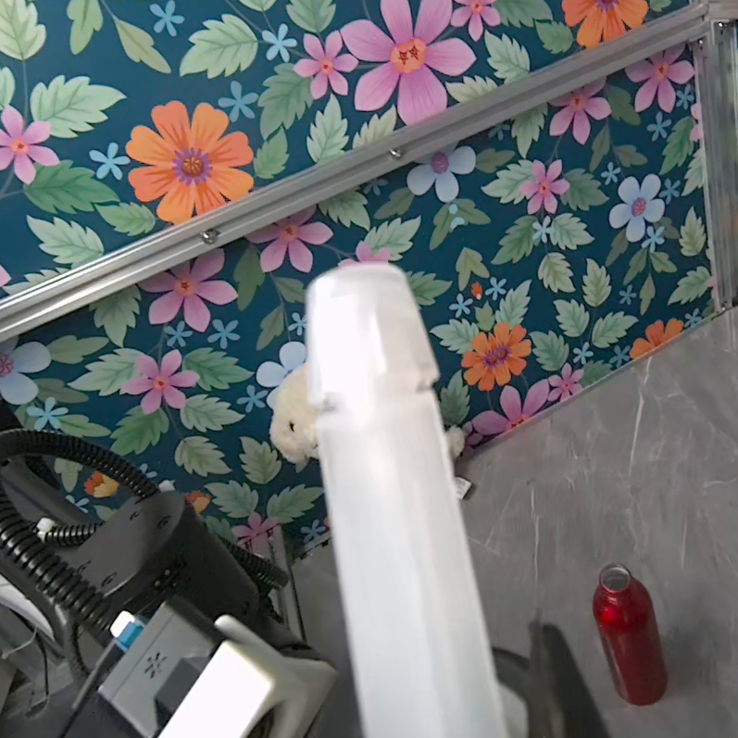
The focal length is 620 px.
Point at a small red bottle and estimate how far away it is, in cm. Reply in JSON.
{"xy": [623, 600], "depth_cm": 48.4}
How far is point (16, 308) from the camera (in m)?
0.599
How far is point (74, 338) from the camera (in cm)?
65.3
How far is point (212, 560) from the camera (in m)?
0.284
